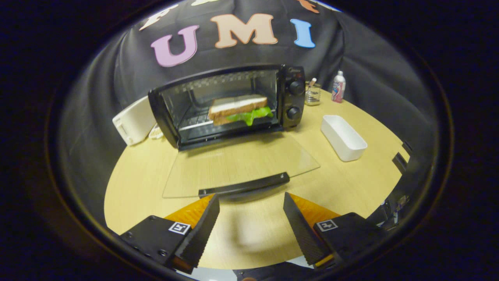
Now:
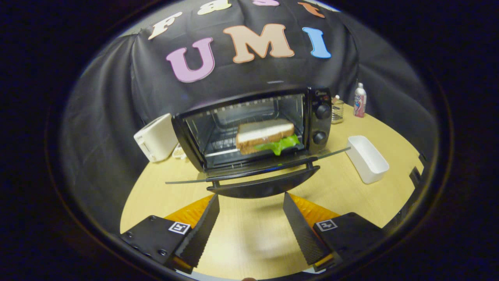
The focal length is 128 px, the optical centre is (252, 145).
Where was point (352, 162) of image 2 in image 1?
[327, 139]
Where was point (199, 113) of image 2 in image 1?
[174, 87]
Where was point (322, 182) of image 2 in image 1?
[296, 155]
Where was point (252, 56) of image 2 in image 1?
[234, 42]
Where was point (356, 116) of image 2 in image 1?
[334, 101]
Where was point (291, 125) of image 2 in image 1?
[264, 98]
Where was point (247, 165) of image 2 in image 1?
[221, 139]
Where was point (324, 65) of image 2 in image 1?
[306, 54]
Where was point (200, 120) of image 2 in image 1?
[177, 96]
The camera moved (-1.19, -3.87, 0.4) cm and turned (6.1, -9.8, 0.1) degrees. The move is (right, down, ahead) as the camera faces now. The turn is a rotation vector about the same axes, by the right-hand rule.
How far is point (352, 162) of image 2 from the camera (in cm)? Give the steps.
Match in image 1: (327, 139)
Lens distortion: too large to triangulate
Estimated depth ≈ 25.9 cm
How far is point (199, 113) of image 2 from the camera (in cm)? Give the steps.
Match in image 1: (174, 87)
Lens distortion: too large to triangulate
Estimated depth ≈ 21.7 cm
